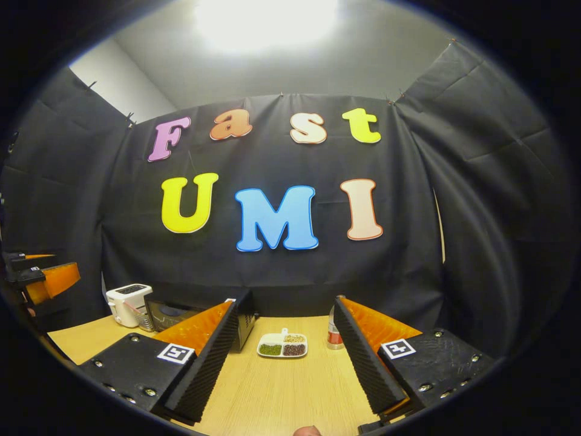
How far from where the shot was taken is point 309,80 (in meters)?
1.74

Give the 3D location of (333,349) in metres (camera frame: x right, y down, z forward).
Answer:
(0.137, 0.446, 0.448)

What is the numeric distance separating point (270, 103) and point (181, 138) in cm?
53.5

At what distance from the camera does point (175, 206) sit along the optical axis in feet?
2.63

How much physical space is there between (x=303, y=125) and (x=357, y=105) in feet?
1.26

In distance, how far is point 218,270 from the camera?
0.76 m

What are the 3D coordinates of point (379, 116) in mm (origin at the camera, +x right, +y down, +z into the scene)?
(501, -637, 853)

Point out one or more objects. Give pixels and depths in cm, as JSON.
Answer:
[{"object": "oven", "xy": [173, 313], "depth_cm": 44.8}, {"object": "white toaster", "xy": [129, 304], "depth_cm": 45.9}, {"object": "small white divided tray", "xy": [282, 345], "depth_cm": 48.1}]

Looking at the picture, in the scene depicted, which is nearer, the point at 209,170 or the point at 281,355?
the point at 281,355

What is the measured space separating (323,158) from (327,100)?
1.505 feet

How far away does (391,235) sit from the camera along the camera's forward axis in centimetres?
74.7

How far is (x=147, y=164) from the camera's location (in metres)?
0.85

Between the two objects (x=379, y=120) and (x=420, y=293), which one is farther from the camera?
(x=379, y=120)

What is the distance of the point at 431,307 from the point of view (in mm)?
653

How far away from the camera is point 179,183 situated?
0.82m

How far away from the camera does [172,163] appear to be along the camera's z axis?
84.4cm

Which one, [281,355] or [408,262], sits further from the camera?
[408,262]

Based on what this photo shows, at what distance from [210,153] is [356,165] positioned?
0.69 m
